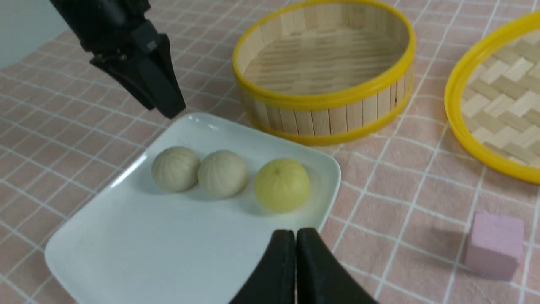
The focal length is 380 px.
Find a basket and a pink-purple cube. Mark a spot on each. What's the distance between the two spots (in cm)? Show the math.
Basket: pixel (323, 57), depth ≈ 53.1 cm
Pink-purple cube: pixel (495, 233), depth ≈ 29.7 cm
Gap in the image plane ≈ 22.4 cm
Depth gap = 53.1 − 29.7 = 23.4 cm
Distance = √(gap in the image plane² + depth gap²) = √(22.4² + 23.4²) = 32.4 cm
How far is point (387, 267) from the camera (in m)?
0.33
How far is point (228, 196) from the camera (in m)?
0.40
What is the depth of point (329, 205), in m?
0.36
